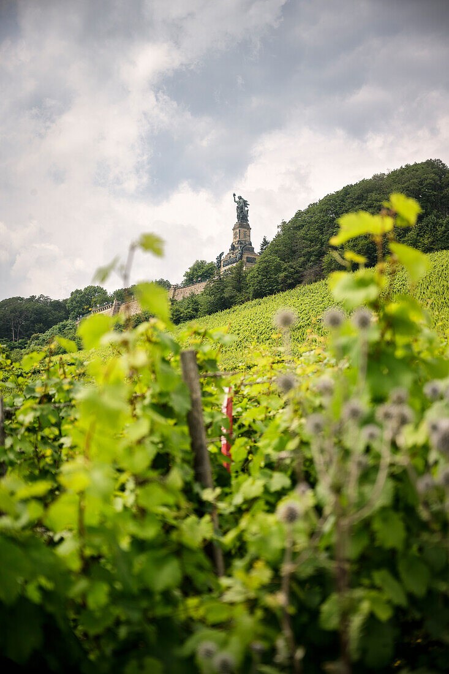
Check whether the wooden vine post located at (199, 439) lies at a greater depth than the red ribbon marker. (Y/N) N.
Estimate how far from the lens the point at (42, 563) is. No need to be exact. The camera is 1.9 metres from the point at (42, 563).
Relative to the camera, is the point at (38, 448) farther off than the point at (160, 399)? (Y/N) Y.
how far away is the point at (5, 579) from the camera in this shot
No need to be exact. Depth: 1.9 metres.
how far away is the wooden vine post located at (199, 439) from the red ribbon marker located at (229, 415)
No need to be exact. About 0.4 metres apart.
